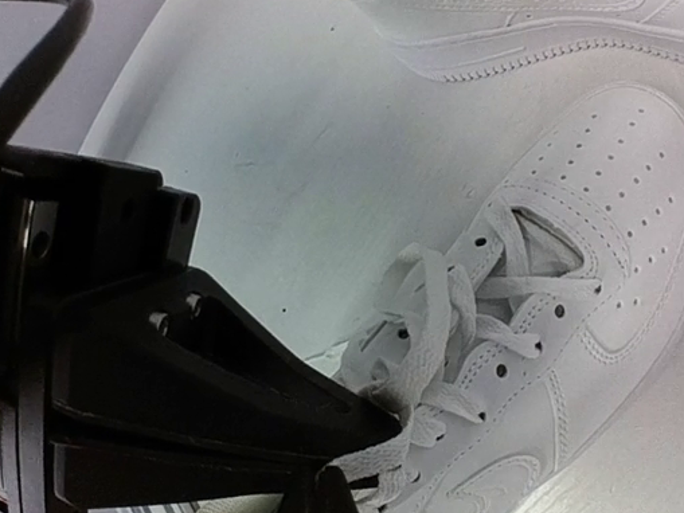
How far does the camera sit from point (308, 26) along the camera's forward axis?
332 millimetres

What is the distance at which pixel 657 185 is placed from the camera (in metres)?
0.13

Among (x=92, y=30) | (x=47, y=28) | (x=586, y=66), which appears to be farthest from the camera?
(x=92, y=30)

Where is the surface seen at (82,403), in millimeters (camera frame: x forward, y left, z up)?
(76, 49, -29)

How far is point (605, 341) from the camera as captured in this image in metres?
0.13

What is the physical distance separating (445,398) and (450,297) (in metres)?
0.03

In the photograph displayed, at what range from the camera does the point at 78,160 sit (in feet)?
0.28

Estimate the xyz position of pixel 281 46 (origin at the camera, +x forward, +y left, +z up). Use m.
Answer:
(0.345, 0.048, 0.169)

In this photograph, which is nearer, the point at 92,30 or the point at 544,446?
the point at 544,446

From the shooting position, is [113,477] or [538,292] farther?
[538,292]

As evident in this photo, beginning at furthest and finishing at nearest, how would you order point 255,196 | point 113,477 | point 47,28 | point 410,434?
1. point 47,28
2. point 255,196
3. point 410,434
4. point 113,477

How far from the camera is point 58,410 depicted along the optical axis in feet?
0.25

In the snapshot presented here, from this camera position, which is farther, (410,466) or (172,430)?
(410,466)

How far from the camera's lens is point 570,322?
13.0 cm

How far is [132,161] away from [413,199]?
0.34m

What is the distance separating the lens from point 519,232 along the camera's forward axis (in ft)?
0.45

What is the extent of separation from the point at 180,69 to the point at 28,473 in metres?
0.45

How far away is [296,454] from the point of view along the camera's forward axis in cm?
9.3

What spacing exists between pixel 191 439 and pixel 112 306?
0.03 metres

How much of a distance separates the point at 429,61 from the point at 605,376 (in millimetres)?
180

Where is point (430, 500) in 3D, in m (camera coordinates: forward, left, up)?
(0.120, -0.026, -0.071)

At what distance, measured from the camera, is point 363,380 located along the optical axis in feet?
0.44

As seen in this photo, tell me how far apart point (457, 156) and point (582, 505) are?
0.18m
